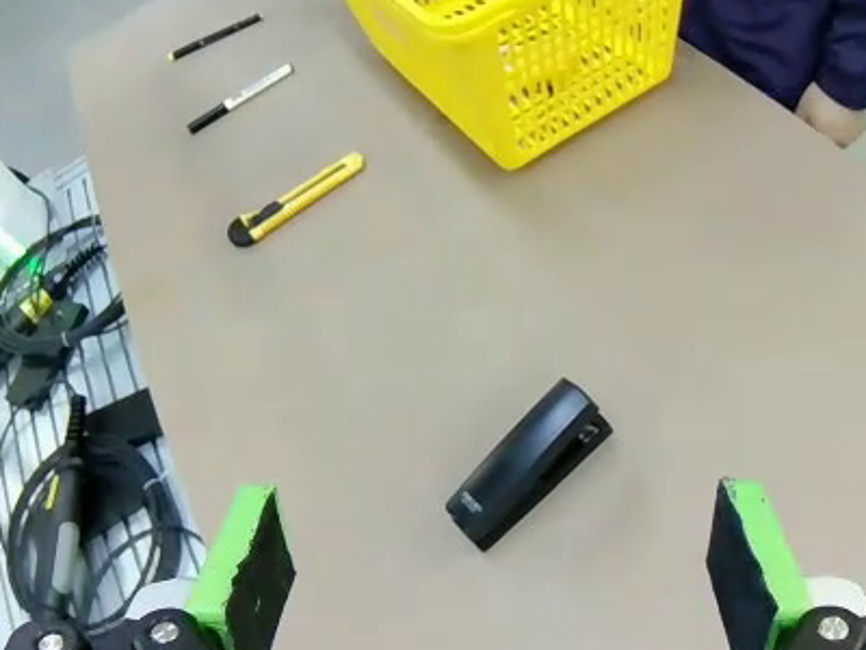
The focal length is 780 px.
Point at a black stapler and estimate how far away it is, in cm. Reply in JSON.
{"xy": [557, 436], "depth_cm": 47.1}
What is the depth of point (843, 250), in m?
0.559
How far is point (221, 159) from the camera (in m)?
0.791
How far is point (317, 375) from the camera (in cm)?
59.5
